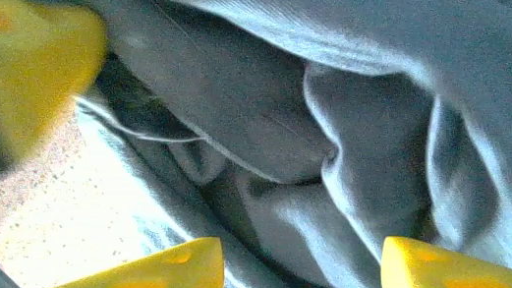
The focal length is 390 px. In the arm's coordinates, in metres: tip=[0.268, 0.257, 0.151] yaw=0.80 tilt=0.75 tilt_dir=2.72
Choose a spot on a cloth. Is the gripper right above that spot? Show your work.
Cloth: pixel (364, 60)
Going straight down, the gripper lands at: (347, 238)
Gap right in the image: about 0.017 m
Gap up in the image: about 0.049 m
Image right, in the arm's axes = (cos(yaw), sin(yaw)) = (cos(0.80), sin(0.80)) = (0.697, 0.717)
Image up, in the arm's axes = (-sin(yaw), cos(yaw)) = (-0.717, 0.697)
Move = gap right * image right + gap up * image up = 0.017 * (0.697, 0.717) + 0.049 * (-0.717, 0.697) = (-0.023, 0.046) m
Goal = tip + move = (0.268, 0.257) + (-0.023, 0.046) = (0.245, 0.303) m
Length of the move = sqrt((-0.023)^2 + 0.046^2) = 0.051 m
Lined up (within 0.02 m)? 0.051 >= 0.02, so no
